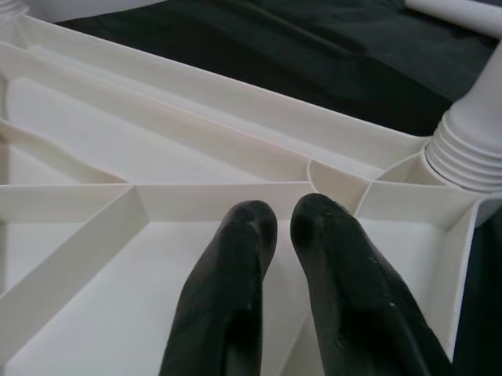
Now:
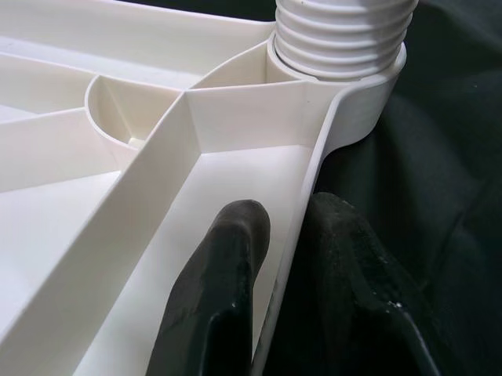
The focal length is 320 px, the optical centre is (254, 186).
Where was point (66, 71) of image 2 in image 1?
[295, 150]
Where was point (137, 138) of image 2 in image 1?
hidden
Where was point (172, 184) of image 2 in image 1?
hidden
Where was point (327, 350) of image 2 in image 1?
on the gripper
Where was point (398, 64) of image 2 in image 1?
out of view
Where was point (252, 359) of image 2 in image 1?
on the gripper
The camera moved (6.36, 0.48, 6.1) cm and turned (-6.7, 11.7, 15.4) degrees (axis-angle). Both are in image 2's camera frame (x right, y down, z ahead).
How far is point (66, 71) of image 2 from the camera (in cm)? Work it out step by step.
Match in image 1: (295, 150)
Lens distortion: small
Without the rotation = (295, 150) rotated by (6.7, -11.7, -15.4) degrees = (214, 111)
Shift in x = 214 - 66 = 148 px
Pixels from centre = 214 - 254 = -40 px
Depth = (focal length * move right - pixels from centre * move ahead) / shift = (320 * 6.36 - (-40) * 6.1) / 148 = (2035.2 - (-244)) / 148 = 2279.2 / 148 = 15.4 cm
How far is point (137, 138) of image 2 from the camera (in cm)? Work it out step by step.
Match in image 1: hidden, so can't triangulate
Depth: about 16.0 cm
